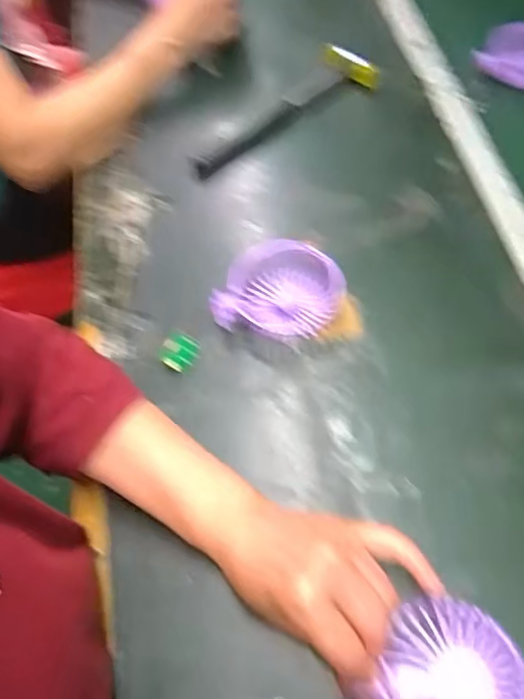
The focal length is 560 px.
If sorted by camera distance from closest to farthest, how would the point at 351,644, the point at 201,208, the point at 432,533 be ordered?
the point at 351,644 < the point at 432,533 < the point at 201,208

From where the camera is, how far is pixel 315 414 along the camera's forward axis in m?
0.455

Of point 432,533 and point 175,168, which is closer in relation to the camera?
point 432,533

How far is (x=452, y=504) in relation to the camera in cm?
40.9

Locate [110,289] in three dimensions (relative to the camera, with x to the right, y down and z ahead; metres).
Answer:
(-0.146, -0.058, 0.539)

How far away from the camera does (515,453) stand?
41.4 cm

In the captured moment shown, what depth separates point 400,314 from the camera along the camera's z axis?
1.643 feet

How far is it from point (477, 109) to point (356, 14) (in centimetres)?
21.1

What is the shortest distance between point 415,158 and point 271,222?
0.537 ft

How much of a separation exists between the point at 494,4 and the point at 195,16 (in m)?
0.695

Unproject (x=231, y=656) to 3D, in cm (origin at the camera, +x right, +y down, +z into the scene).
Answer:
(-2.1, 20.6, 37.6)

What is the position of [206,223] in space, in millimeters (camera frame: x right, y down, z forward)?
(-58, -130, 577)

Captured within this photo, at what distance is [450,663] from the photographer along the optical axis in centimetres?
33.0

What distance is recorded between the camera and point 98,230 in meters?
0.575

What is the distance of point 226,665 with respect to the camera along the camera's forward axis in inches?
14.70

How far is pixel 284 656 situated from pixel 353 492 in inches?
4.73

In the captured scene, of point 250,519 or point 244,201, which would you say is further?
point 244,201

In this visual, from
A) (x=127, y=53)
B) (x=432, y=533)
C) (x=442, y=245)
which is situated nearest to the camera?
(x=432, y=533)

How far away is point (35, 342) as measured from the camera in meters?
0.385

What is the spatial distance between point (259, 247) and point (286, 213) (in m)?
0.083

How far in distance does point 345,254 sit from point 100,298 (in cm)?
23.9

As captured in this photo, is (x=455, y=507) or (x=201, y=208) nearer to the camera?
(x=455, y=507)

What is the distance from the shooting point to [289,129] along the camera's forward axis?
0.624 meters
